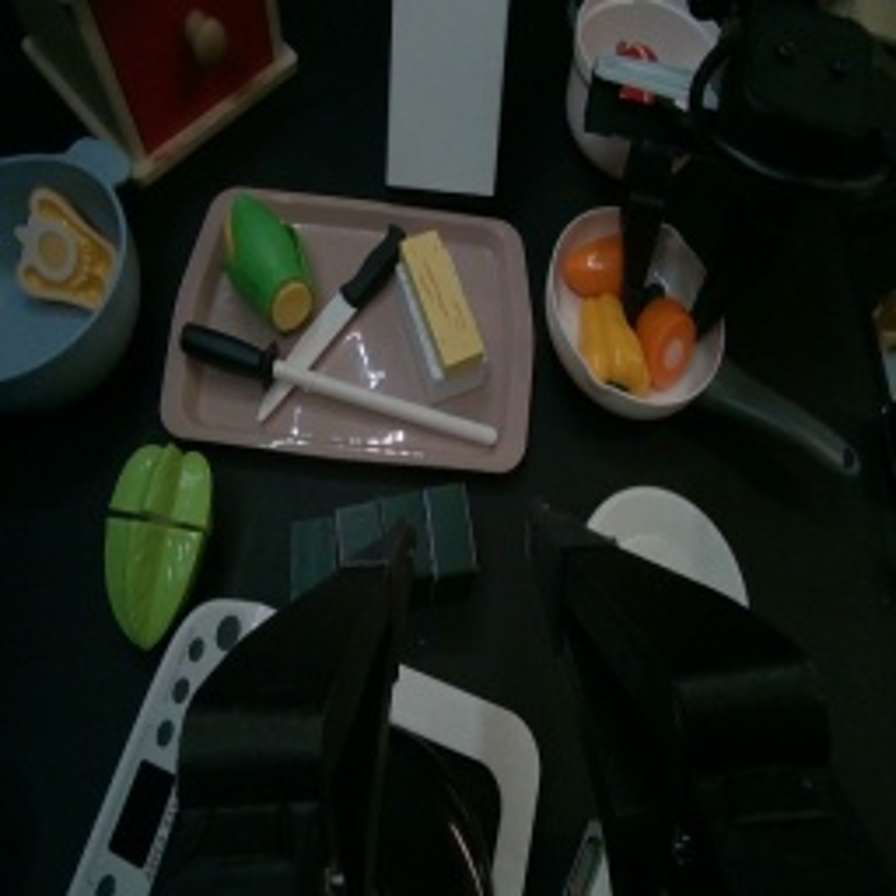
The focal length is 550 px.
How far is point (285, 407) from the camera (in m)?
0.32
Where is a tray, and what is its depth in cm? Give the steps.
Location: (201, 404)
Edges: (176, 308), (530, 352)
Apparent size = sqrt((530 - 176)^2 + (352 - 308)^2) = 357 px
Physical size: about 21.4 cm
Distance = focal length * physical size / apparent size = 550 * 21.4 / 357 = 33.0 cm
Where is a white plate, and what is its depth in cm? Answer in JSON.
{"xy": [659, 526], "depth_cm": 31.2}
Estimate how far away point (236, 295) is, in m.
0.34
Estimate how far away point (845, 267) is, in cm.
39.3
